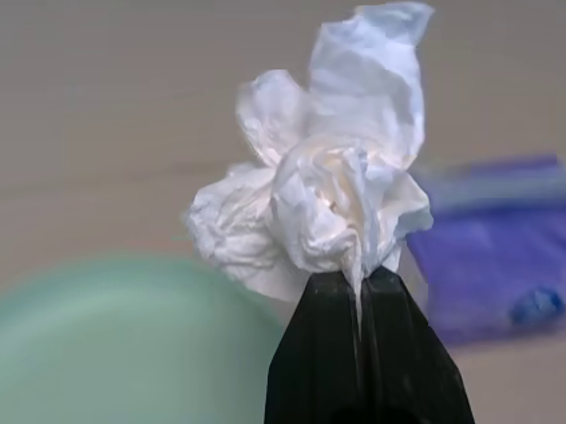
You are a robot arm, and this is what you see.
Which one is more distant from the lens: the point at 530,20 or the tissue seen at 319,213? point at 530,20
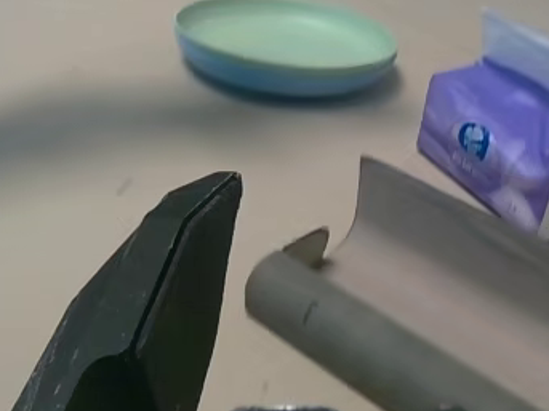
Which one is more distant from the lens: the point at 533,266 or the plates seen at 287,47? plates seen at 287,47
